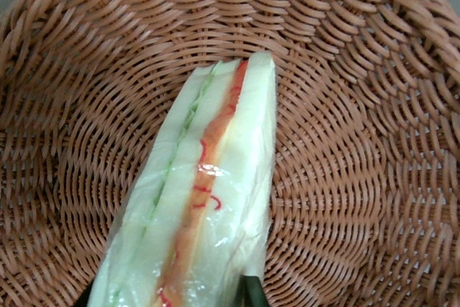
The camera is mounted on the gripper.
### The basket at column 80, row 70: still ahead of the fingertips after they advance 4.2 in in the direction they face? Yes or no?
no

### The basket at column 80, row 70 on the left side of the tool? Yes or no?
yes

